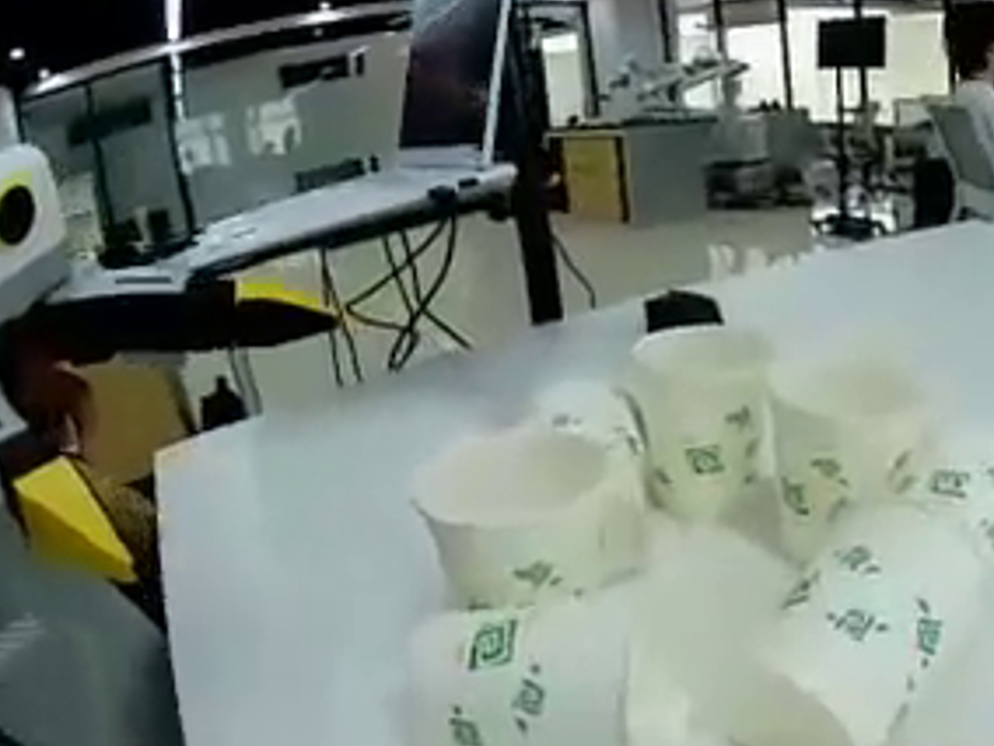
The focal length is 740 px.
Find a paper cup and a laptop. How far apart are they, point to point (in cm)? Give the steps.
Paper cup: pixel (698, 376), depth ~ 33.8 cm
Laptop: pixel (460, 22), depth ~ 60.3 cm
Offset in the image plane ~ 39.2 cm
Depth offset = 60.3 - 33.8 = 26.5 cm
Distance = sqrt(offset in the image plane**2 + depth offset**2) = sqrt(39.2**2 + 26.5**2) = 47.3 cm
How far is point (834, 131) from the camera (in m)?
4.617
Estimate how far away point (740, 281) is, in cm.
79.3
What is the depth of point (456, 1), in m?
0.619
